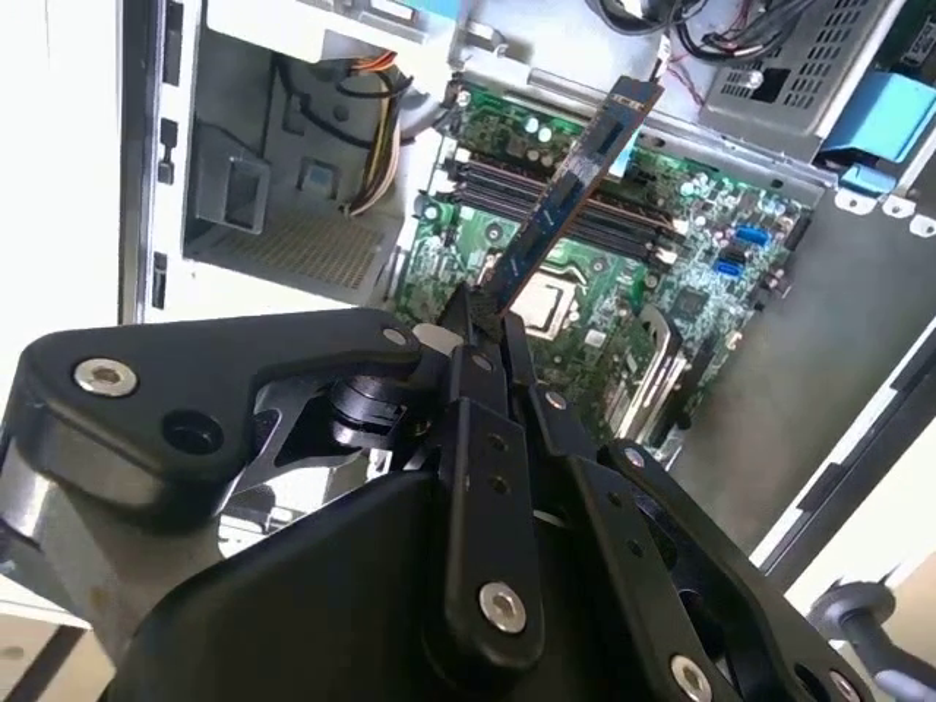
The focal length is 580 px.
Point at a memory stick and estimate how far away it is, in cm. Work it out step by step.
Position in the image: (572, 183)
Endpoints: (496, 299), (642, 82)
Span in pixels = √((642 - 496)² + (299 - 82)²) = 262 px
Real span ≈ 6.5 cm
Distance from the camera = focal length × real span / span in pixels = 580 × 6.5 / 262 = 14.4 cm
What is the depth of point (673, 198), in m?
0.370
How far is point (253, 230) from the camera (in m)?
0.244
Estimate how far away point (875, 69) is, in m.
0.219
